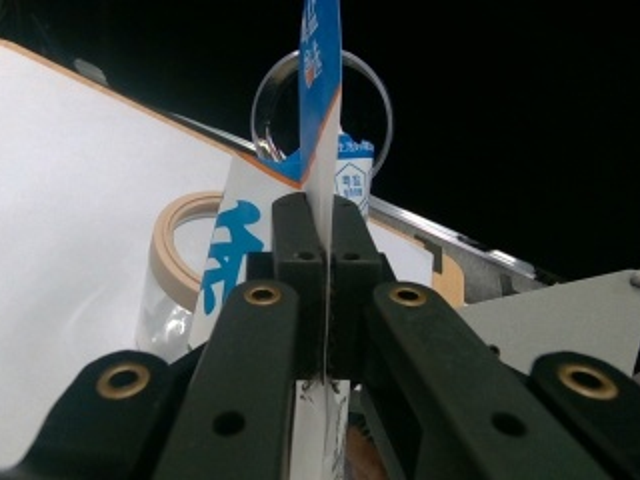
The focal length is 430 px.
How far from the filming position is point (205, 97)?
4.248ft

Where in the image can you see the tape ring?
(171, 251)

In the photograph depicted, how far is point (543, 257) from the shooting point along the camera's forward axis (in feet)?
4.887

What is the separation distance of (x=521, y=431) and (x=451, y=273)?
16.99 inches

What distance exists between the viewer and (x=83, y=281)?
0.905 ft

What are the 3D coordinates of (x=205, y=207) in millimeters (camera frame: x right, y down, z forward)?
(-65, -19, 239)

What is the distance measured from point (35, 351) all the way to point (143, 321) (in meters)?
0.061

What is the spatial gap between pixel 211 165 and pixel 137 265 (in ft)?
0.494

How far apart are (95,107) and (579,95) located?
3.804 feet

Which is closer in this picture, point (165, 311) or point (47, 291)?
point (165, 311)

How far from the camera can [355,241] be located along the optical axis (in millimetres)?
95

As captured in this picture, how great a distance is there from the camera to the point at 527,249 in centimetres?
148.9

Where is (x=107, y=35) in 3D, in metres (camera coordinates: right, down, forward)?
(-0.641, -0.619, 1.241)

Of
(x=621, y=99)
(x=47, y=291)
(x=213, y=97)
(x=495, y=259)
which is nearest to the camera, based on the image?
(x=47, y=291)

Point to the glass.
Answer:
(389, 117)

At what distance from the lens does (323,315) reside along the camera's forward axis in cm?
9.0

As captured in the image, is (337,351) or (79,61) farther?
(79,61)

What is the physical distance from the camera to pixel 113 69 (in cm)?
131.1

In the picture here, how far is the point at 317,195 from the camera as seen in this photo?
103 mm
